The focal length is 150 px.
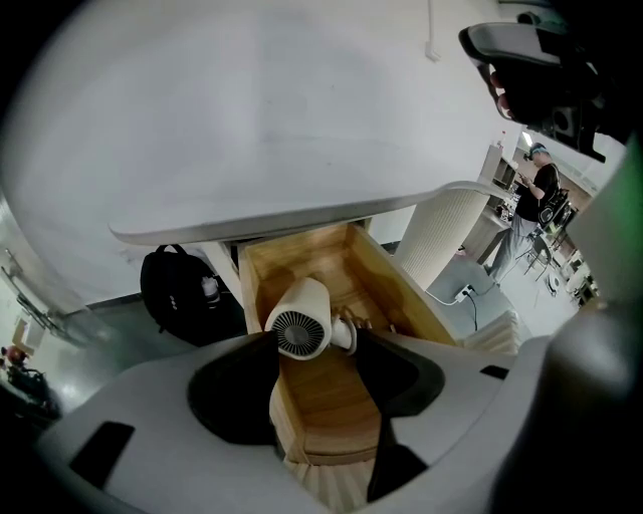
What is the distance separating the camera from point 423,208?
544mm

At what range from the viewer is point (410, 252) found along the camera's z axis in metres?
0.610

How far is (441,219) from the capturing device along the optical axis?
47.7 centimetres

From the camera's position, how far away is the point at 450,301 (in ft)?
2.366

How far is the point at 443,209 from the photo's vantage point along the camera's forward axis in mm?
458

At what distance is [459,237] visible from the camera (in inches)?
18.80

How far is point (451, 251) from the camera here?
52.2 cm

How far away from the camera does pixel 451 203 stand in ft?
1.402
